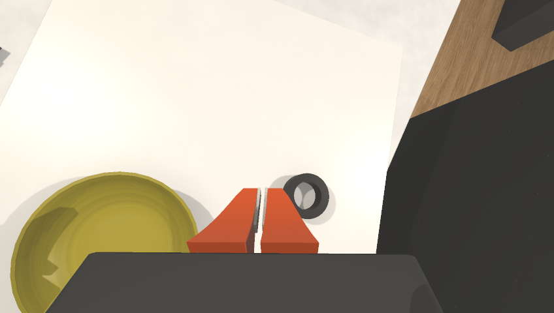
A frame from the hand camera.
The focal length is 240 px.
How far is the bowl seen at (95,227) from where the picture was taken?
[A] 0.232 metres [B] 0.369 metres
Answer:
[A] 0.232 metres
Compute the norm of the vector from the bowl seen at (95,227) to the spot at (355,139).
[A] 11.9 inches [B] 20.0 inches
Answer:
[A] 11.9 inches
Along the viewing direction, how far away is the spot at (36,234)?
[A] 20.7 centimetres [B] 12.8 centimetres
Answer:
[A] 20.7 centimetres
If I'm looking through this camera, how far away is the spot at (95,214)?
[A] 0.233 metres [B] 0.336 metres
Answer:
[A] 0.233 metres
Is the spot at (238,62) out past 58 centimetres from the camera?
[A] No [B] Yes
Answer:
[A] No
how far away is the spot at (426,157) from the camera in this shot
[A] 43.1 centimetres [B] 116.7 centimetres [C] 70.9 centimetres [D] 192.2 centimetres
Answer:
[C] 70.9 centimetres
